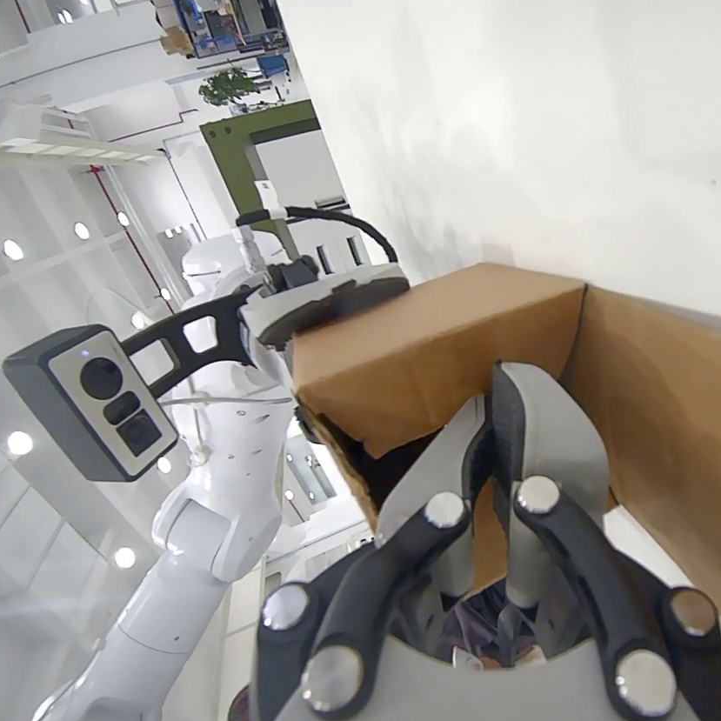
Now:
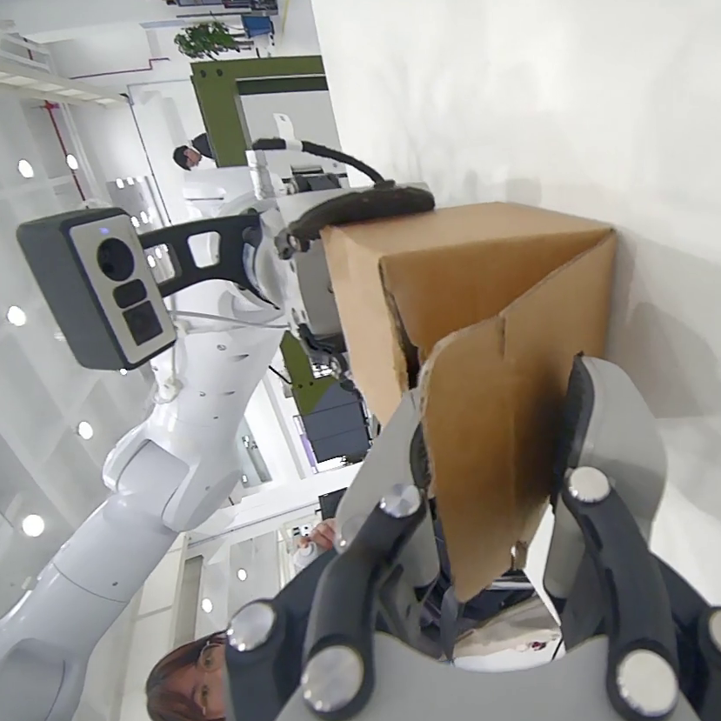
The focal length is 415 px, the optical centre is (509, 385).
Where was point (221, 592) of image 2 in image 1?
hidden
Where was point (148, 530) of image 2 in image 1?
[200, 584]
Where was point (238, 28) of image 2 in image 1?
[255, 70]
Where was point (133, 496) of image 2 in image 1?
[182, 554]
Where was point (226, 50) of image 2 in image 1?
[247, 94]
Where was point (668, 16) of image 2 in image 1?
[604, 58]
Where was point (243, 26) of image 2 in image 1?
[260, 68]
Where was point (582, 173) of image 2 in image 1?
[546, 240]
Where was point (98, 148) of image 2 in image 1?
[145, 202]
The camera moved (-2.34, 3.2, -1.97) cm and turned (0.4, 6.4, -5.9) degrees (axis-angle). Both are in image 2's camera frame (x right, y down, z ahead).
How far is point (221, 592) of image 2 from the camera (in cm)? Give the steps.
Match in image 1: hidden, so can't triangulate
Depth by eye ≈ 468.1 cm
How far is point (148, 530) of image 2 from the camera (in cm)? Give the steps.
Match in image 1: (200, 584)
Lens distortion: too large to triangulate
Depth by eye ≈ 39.6 cm
